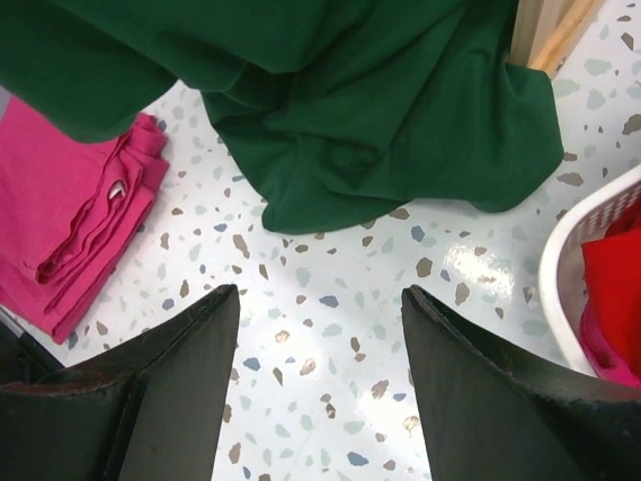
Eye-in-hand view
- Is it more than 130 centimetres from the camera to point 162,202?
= No
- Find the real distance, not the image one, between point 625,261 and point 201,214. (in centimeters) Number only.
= 39.9
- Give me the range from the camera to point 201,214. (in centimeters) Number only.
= 50.1
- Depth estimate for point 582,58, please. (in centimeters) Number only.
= 40.2
